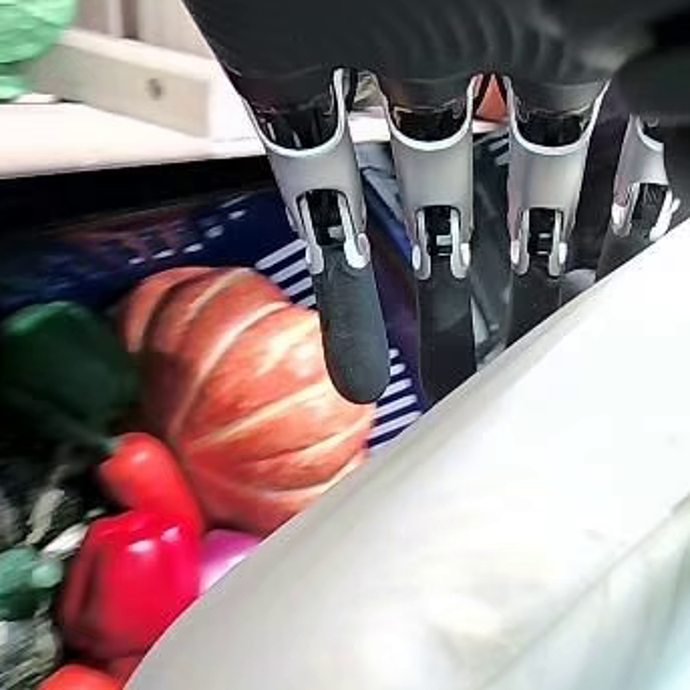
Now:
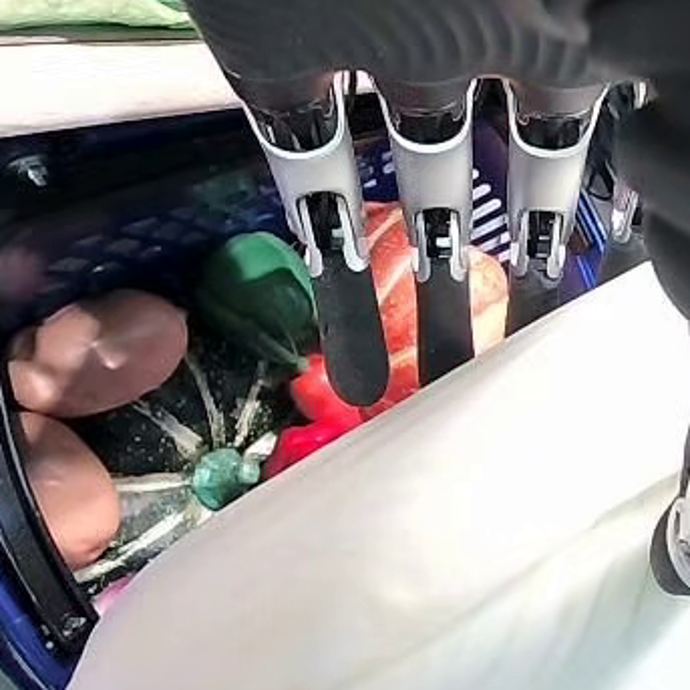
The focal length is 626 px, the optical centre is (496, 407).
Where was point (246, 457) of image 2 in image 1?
[44, 556]
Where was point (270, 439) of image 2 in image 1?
[77, 532]
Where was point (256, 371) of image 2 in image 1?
[54, 456]
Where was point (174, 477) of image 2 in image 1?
out of view
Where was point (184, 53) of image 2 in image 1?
out of view
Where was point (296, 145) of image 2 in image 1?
on the gripper
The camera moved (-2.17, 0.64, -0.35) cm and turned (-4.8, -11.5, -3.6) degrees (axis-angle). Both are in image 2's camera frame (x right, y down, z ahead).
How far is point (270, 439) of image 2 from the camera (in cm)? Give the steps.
In image 1: (77, 532)
Lens distortion: small
Corrected for the turn = (77, 532) rotated by (4.8, 11.5, 3.6) degrees = (238, 448)
Parallax in x = 238 − 270 = -32 px
Pixels from centre = 238 − 496 = -258 px
Depth = (focal length × move right − pixels from centre × move ahead) / parallax = (626 × (-2.17) − (-258) × (-0.35)) / (-32) = (-1358.42 − 90.3) / (-32) = -1448.72 / (-32) = 45.3 cm
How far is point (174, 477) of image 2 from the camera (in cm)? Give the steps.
In image 1: out of view, so can't triangulate
Depth ≈ 41.7 cm
